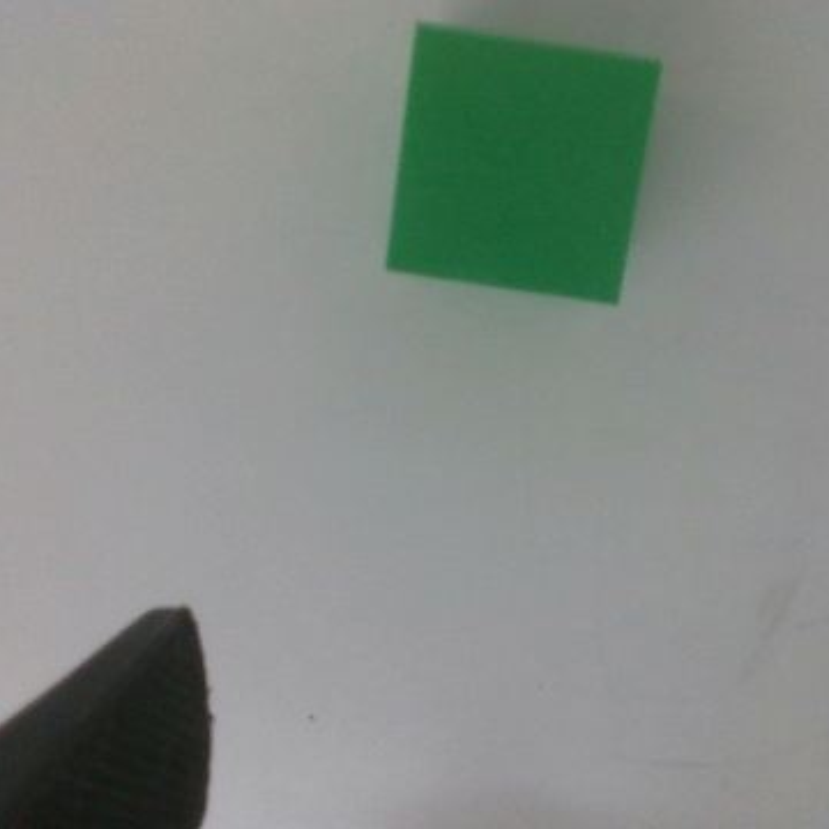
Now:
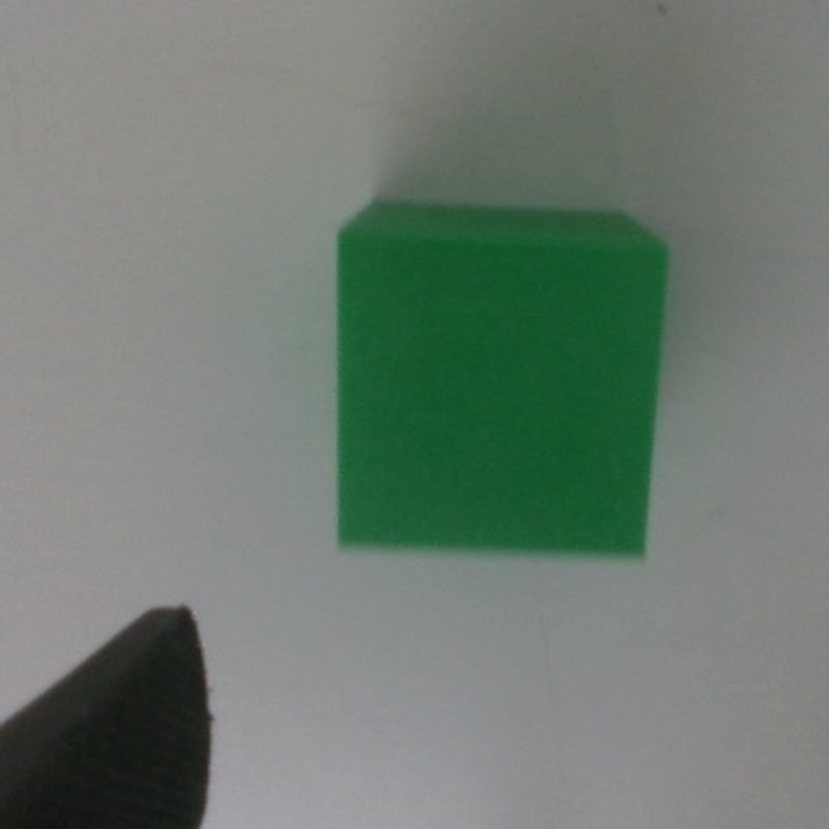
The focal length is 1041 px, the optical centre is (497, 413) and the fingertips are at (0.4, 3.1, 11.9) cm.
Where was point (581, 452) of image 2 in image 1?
[578, 214]
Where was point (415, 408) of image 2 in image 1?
[457, 168]
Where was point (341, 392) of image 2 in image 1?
[403, 150]
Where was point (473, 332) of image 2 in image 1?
[506, 112]
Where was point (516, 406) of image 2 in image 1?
[533, 174]
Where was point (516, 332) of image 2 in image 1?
[539, 116]
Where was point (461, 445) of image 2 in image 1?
[488, 201]
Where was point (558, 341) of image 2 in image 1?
[569, 125]
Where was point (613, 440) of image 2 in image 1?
[603, 207]
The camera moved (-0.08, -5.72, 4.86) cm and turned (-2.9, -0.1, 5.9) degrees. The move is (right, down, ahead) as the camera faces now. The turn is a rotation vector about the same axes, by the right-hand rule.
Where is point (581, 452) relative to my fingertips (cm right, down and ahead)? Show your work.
Match in image 1: (578, 214)
Lens distortion: small
With the camera's turn undone = (578, 214) rotated by (2.9, 0.1, -5.9) degrees = (557, 151)
Parallax in y = 151 - 452 = -301 px
Pixels from centre = 151 - 413 = -262 px
Depth = (focal length * move down - pixels from centre * move ahead) / parallax = (1041 * (-5.72) - (-262) * 4.86) / (-301) = (-5954.52 - (-1273.32)) / (-301) = -4681.2 / (-301) = 15.6 cm
Right of the camera = (x - centre x) * depth / focal length = (581 - 497) * 15.6 / 1041 = 1.3 cm
Down from the camera = (y - centre y) * depth / focal length = (452 - 413) * 15.6 / 1041 = 0.6 cm
Offset = (right, down, depth) - fingertips = (1.3, 0.6, 15.6) - (0.4, 3.1, 11.9) = (0.9, -2.5, 3.7) cm
Is that point where the fingertips would close? no
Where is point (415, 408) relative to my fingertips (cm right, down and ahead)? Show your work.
Match in image 1: (457, 168)
Lens distortion: small
With the camera's turn undone = (457, 168) rotated by (2.9, 0.1, -5.9) degrees = (430, 117)
Parallax in y = 117 - 408 = -291 px
Pixels from centre = 117 - 413 = -296 px
Depth = (focal length * move down - pixels from centre * move ahead) / parallax = (1041 * (-5.72) - (-296) * 4.86) / (-291) = (-5954.52 - (-1438.56)) / (-291) = -4515.96 / (-291) = 15.5 cm
Right of the camera = (x - centre x) * depth / focal length = (415 - 497) * 15.5 / 1041 = -1.2 cm
Down from the camera = (y - centre y) * depth / focal length = (408 - 413) * 15.5 / 1041 = -0.1 cm
Offset = (right, down, depth) - fingertips = (-1.2, -0.1, 15.5) - (0.4, 3.1, 11.9) = (-1.6, -3.2, 3.6) cm
Is that point where the fingertips would close? no
